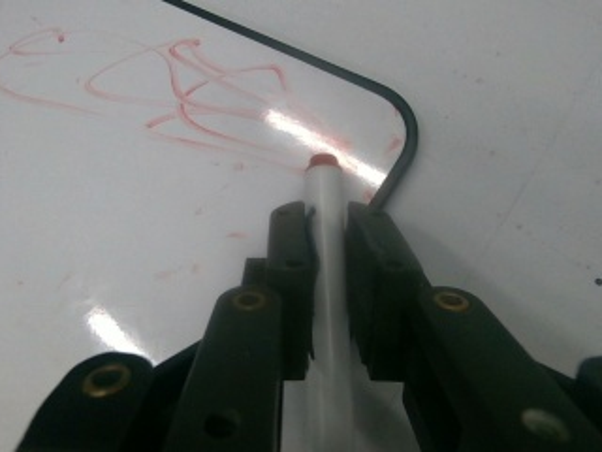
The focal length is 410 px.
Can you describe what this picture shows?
A black gripper holds a white marker with a red end over a dark-edged white board that has red scribbles on it.
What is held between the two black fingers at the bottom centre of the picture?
A white marker with a red end
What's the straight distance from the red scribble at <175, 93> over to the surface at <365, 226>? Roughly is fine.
92 millimeters
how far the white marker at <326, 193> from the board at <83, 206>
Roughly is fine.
86 millimeters
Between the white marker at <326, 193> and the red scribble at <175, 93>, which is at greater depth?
the red scribble
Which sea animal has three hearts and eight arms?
An octopus
